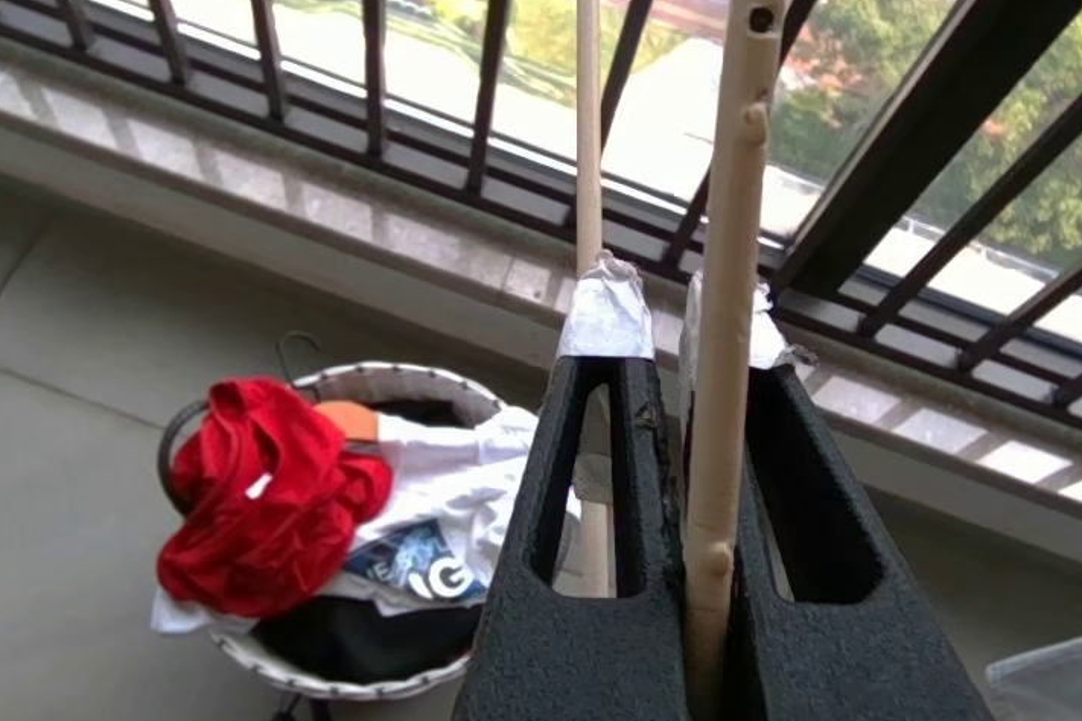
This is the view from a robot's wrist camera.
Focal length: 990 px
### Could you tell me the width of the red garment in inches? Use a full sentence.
The real width of the red garment is roughly 7.6 inches.

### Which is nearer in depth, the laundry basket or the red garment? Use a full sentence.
From the camera's viewpoint, the closer of the laundry basket and the red garment is the red garment.

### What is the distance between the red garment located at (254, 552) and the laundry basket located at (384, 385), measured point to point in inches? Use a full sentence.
Between the red garment located at (254, 552) and the laundry basket located at (384, 385), the distance is 10.0 inches.

